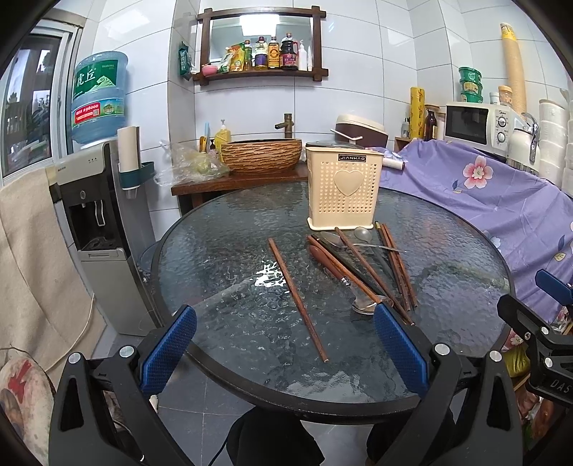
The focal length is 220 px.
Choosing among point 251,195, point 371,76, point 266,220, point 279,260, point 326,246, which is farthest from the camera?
point 371,76

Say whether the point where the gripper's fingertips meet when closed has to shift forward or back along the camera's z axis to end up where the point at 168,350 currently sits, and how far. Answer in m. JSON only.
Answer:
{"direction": "back", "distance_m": 0.056}

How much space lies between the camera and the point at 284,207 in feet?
1.801

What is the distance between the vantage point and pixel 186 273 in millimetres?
307

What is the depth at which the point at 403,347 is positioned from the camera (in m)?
0.074

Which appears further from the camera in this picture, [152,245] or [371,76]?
[371,76]

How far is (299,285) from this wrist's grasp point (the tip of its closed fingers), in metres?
0.156

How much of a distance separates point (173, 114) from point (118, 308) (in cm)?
95.2

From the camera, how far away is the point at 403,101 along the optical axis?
112.1 centimetres

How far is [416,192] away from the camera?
78.2cm

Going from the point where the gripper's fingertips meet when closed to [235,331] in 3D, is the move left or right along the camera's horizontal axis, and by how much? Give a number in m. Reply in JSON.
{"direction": "left", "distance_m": 0.053}

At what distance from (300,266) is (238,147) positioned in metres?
0.693

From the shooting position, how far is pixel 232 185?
84.9cm

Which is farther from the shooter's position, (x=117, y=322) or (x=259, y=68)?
(x=259, y=68)

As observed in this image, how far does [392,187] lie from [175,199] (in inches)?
37.90

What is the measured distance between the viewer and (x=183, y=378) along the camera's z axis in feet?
2.399

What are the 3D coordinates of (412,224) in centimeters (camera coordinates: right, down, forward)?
(29.7, -3.9, 45.7)

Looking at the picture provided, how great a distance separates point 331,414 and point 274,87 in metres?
1.382

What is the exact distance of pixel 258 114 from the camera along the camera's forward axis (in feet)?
3.679

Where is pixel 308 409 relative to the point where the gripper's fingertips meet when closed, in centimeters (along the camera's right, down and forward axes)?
(1.7, 9.6, 0.3)

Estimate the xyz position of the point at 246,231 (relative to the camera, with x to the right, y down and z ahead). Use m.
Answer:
(-0.079, -0.020, 0.433)

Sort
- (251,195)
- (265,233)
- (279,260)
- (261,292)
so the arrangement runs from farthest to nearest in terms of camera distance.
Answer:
(251,195) > (265,233) > (279,260) > (261,292)

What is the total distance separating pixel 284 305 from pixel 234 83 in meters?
1.281

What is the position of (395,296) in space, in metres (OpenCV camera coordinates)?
(0.141, 0.072, 0.252)

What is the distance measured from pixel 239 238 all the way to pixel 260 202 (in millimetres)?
208

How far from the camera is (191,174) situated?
864 mm

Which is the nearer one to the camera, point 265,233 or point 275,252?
point 275,252
